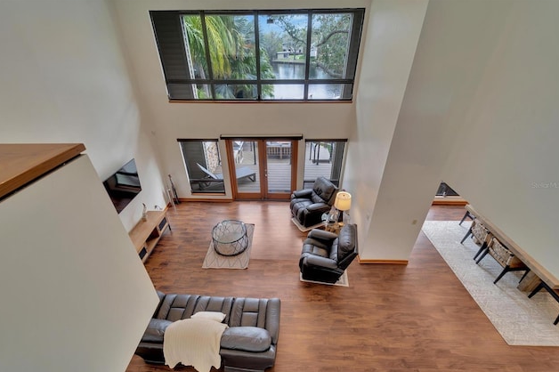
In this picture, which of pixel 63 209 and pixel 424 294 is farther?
pixel 424 294

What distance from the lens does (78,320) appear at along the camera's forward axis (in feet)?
2.33

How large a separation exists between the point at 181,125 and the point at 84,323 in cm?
526

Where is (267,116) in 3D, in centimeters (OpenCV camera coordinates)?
(-27, -159, 528)

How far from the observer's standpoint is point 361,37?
14.8 feet

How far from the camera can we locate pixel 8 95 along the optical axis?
2514 mm

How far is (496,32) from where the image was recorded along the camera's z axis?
8.03 feet

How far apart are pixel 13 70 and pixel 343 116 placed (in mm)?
5197

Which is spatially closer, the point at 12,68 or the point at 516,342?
the point at 12,68

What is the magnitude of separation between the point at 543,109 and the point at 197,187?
6.32 metres

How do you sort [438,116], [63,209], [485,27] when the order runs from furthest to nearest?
1. [438,116]
2. [485,27]
3. [63,209]

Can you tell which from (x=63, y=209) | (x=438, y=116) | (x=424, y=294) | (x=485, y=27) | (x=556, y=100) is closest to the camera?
(x=63, y=209)

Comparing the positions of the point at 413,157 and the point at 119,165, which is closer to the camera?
the point at 413,157

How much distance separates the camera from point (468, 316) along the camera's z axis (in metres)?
3.60

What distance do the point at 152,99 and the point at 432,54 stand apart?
5.15m

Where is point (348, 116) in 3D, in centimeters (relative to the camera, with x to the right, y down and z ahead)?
(157, -159, 529)

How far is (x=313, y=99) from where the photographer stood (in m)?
5.17

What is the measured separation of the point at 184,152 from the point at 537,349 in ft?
23.6

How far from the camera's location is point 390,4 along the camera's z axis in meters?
3.34

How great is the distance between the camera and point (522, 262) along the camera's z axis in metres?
3.78

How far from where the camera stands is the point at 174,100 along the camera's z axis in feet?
16.8

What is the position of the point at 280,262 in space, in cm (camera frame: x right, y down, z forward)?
(2, 148, 447)

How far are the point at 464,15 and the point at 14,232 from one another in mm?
3672
